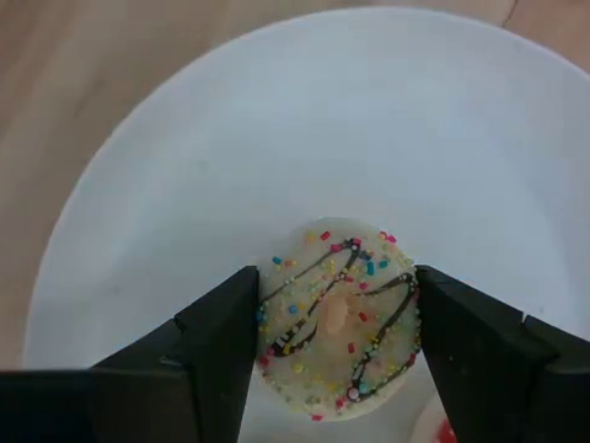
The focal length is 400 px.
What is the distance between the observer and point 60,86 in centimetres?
13.9

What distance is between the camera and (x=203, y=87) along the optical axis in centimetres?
11.9

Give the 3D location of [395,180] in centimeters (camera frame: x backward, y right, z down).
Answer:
(-13.1, 3.3, -1.4)

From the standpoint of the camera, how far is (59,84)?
0.455ft

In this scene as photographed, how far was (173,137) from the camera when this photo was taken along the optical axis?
0.122 metres

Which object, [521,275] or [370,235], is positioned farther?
[521,275]

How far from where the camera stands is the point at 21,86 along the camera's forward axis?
5.46 inches

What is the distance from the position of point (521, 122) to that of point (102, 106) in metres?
0.141

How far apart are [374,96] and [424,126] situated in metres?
0.020

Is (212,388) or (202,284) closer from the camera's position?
(212,388)

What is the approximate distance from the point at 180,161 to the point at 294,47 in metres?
0.050

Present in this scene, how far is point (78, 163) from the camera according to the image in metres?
0.135

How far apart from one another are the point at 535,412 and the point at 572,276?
0.287 ft

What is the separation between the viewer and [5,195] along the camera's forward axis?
133mm

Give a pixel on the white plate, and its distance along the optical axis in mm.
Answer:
[210, 147], 127 mm

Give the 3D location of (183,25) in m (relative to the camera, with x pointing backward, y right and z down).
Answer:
(-0.142, -0.039, -0.070)

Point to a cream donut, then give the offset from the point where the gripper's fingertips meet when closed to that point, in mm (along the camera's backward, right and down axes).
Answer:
(338, 313), offset (16, -4, 3)

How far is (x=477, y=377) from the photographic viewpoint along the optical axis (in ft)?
0.241

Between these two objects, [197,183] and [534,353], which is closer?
[534,353]
